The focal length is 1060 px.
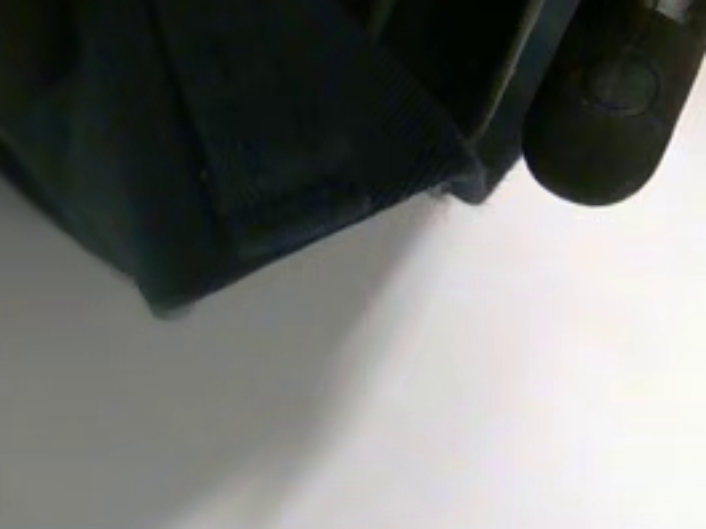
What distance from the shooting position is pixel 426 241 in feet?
0.805

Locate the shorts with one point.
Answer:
[258, 102]

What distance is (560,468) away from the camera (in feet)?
0.778

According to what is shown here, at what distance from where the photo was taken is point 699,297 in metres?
0.330

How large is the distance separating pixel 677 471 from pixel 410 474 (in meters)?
0.097

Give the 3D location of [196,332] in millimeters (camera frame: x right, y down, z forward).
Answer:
(-27, 12, 183)

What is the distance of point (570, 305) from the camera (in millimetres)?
275

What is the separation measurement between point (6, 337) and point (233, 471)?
0.043 metres

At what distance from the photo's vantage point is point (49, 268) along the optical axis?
0.551 feet

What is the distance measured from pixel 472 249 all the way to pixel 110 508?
12.7cm

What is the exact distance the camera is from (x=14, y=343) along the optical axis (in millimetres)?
158

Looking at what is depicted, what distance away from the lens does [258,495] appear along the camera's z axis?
0.573 ft

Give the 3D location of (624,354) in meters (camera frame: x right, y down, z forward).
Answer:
(0.069, 0.022, 0.280)

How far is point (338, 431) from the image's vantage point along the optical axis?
19.4 cm
